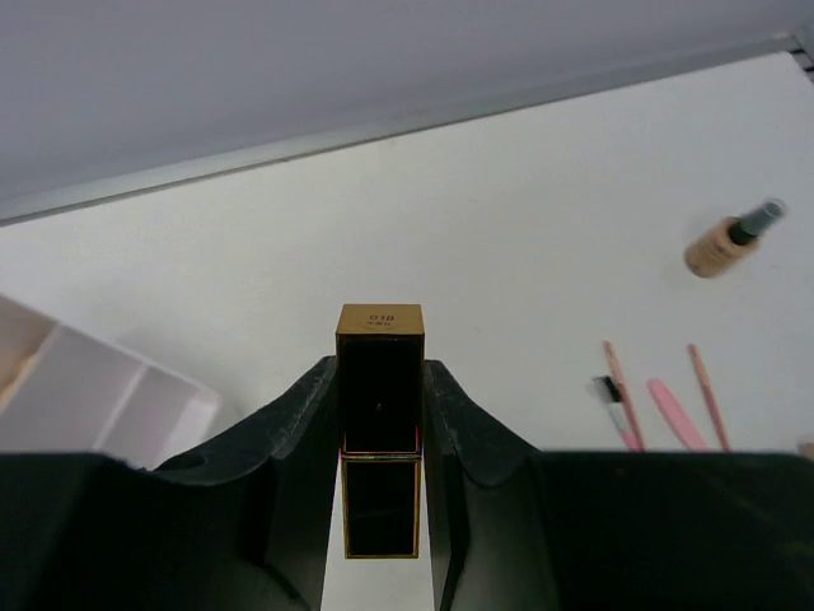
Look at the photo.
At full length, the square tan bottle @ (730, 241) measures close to 9.2 centimeters.
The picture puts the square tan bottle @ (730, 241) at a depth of 41.8 centimeters.
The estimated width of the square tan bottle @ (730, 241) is 3.5 centimeters.
